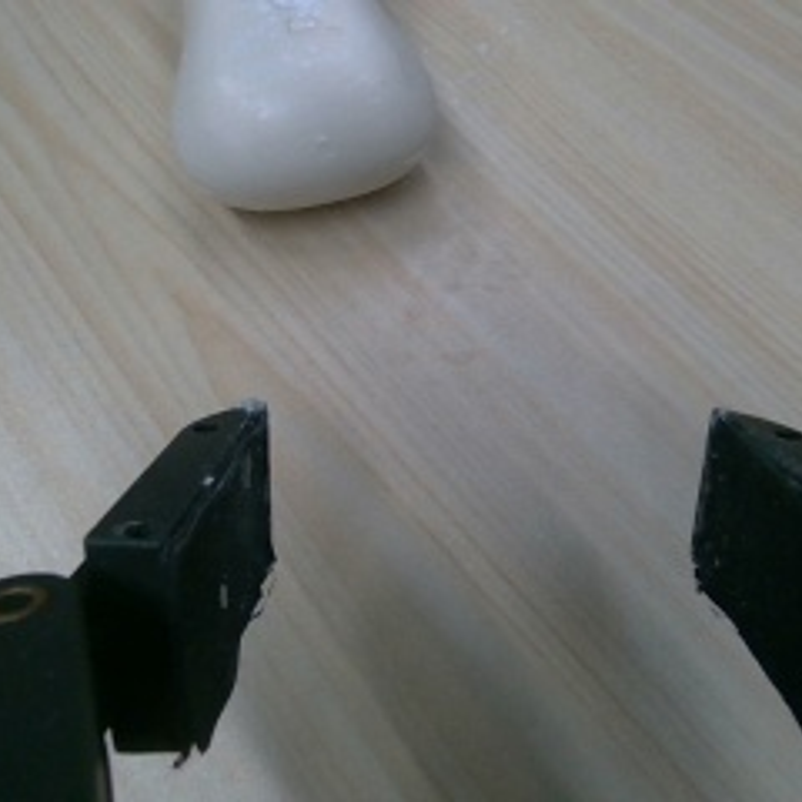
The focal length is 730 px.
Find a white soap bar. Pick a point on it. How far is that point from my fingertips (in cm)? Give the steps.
Where the fingertips would meet: at (470, 442), depth ≈ 11.2 cm
White soap bar: at (302, 98), depth ≈ 13.2 cm
Ahead = object depth − fingertip depth = 13.2 − 11.2 = 2.0 cm
Right of the fingertips ≈ -2.9 cm
Down from the fingertips ≈ -6.1 cm
Distance = √(ahead² + right² + down²) = √(2.0² + (-2.9)² + (-6.1)²) = 7.0 cm
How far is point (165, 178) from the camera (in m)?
0.159
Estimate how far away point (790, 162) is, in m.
0.163
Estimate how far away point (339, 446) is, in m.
0.139
